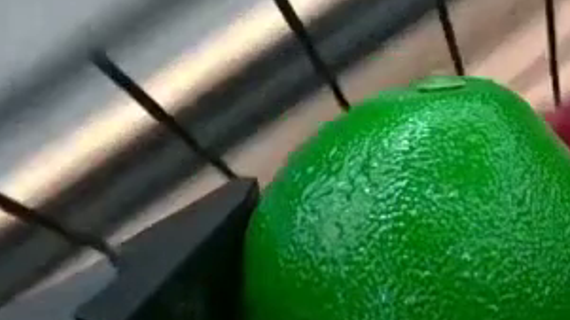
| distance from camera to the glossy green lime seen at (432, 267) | 7.6 centimetres |
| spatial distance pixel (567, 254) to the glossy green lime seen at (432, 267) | 1.8 centimetres |
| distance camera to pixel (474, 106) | 8.8 centimetres |
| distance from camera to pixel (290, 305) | 8.2 centimetres |
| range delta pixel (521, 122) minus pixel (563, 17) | -11.1 centimetres |
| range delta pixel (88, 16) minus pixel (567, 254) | 137.6 centimetres |
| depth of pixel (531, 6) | 20.3 centimetres |
